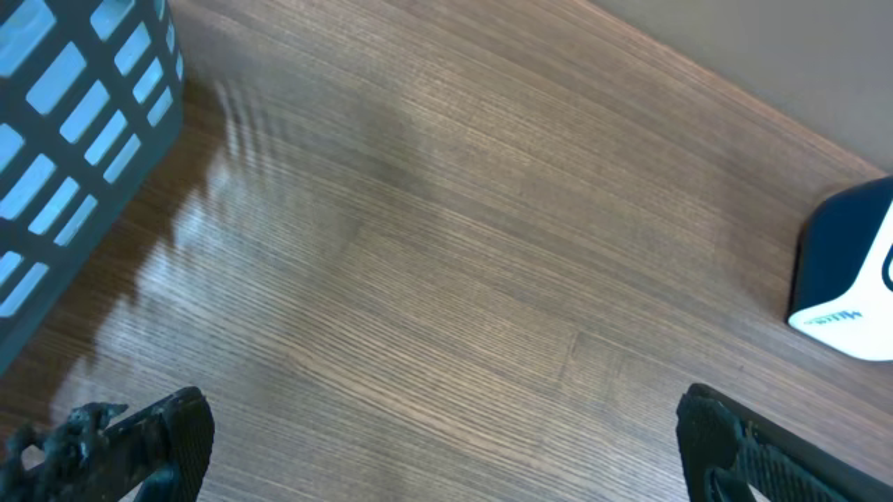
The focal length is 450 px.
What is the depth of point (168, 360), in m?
0.248
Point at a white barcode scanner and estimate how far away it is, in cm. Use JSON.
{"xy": [842, 293], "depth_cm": 31.1}
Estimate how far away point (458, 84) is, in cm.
34.6
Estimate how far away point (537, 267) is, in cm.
31.8
